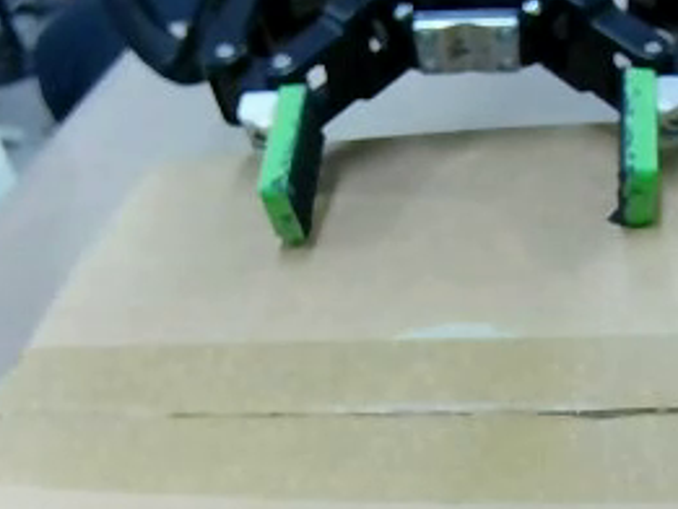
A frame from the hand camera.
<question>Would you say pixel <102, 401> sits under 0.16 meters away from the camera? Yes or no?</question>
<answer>No.</answer>
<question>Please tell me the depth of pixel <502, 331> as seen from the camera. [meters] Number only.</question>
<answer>0.210</answer>
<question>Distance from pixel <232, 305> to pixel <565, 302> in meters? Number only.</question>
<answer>0.084</answer>
